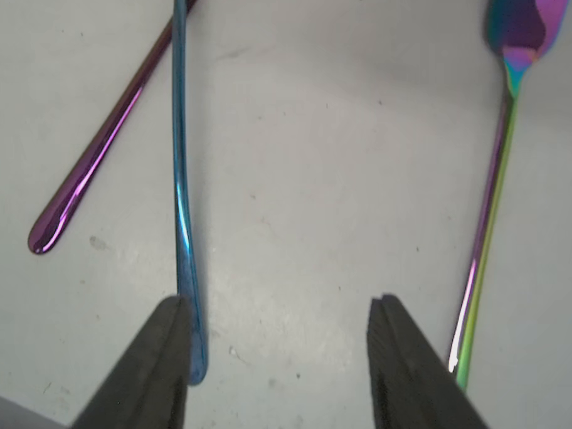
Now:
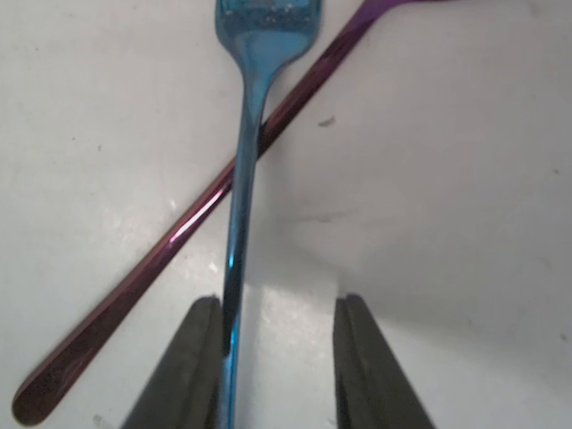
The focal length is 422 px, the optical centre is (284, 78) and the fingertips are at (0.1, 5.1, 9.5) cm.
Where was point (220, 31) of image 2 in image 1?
out of view
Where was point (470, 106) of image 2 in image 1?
out of view
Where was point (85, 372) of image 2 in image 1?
[80, 205]
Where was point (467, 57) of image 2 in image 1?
out of view
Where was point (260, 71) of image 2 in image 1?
out of view
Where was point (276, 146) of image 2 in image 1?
[197, 7]
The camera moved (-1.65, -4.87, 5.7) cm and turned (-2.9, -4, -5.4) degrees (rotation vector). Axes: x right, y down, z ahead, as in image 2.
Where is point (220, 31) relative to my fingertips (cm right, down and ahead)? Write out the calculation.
Same point in image 1: out of view, so can't triangulate
Estimated depth ≈ 9.1 cm
Right of the camera = (x − centre x) × depth / focal length = (220 − 284) × 9.1 / 422 = -1.4 cm
Down from the camera = (y − centre y) × depth / focal length = (31 − 78) × 9.1 / 422 = -1.0 cm
Offset = (right, down, depth) − fingertips = (-1.4, -1.0, 9.1) − (0.1, 5.1, 9.5) = (-1.5, -6.1, -0.4) cm
Would closing now pinch that exact spot? no
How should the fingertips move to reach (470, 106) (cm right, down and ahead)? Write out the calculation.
Same point in image 1: out of view, so can't triangulate
Estimated depth ≈ 9.0 cm
Right of the camera = (x − centre x) × depth / focal length = (470 − 284) × 9.0 / 422 = 4.0 cm
Down from the camera = (y − centre y) × depth / focal length = (106 − 78) × 9.0 / 422 = 0.6 cm
Offset = (right, down, depth) − fingertips = (4.0, 0.6, 9.0) − (0.1, 5.1, 9.5) = (3.9, -4.5, -0.5) cm
Would closing now pinch that exact spot? no
